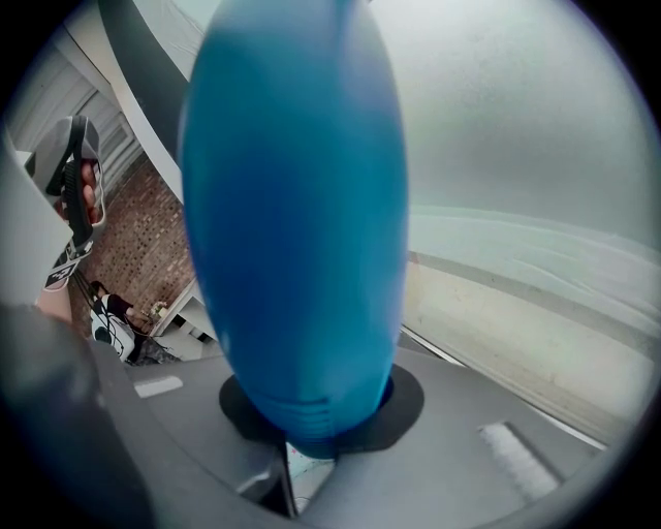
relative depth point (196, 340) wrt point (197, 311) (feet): 0.9
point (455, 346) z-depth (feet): 0.9
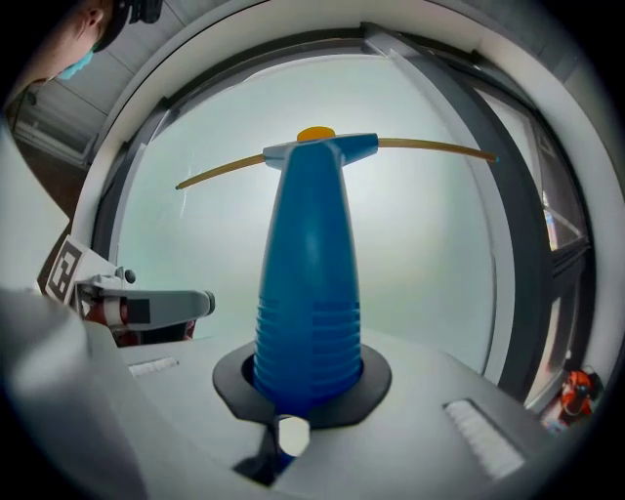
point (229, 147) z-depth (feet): 1.2
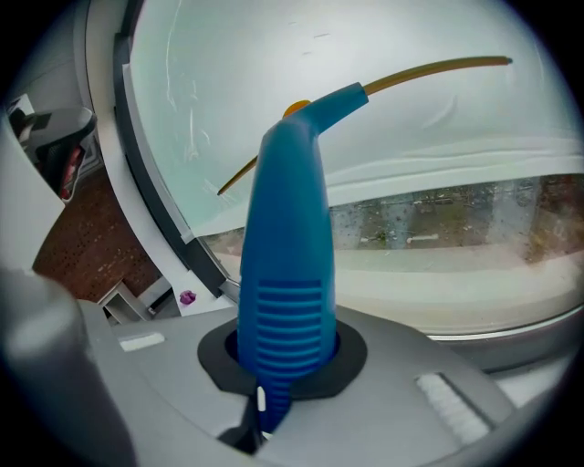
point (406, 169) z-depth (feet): 0.3
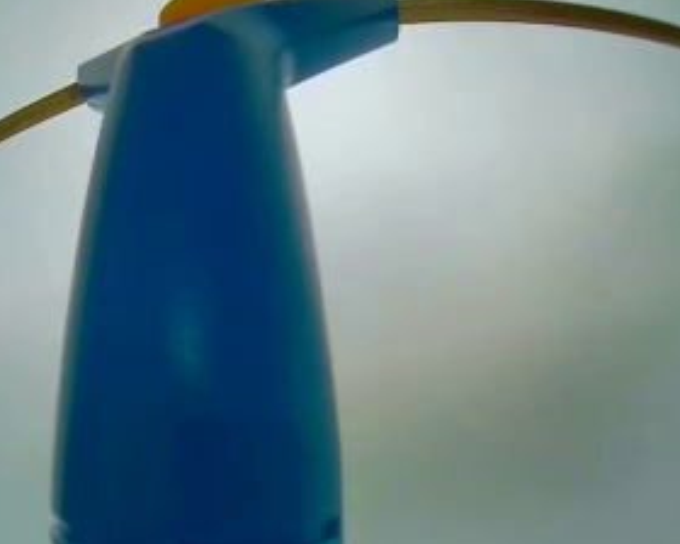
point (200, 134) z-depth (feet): 0.2
